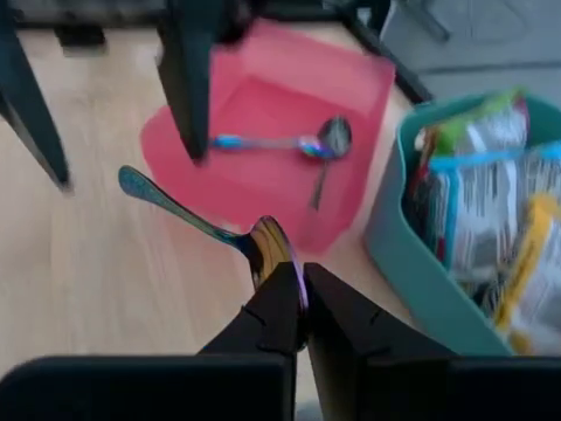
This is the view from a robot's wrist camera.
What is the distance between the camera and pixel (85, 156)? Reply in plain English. That's 355mm.
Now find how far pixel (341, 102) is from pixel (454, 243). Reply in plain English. Close to 258mm.
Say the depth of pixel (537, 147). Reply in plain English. 348mm, roughly.
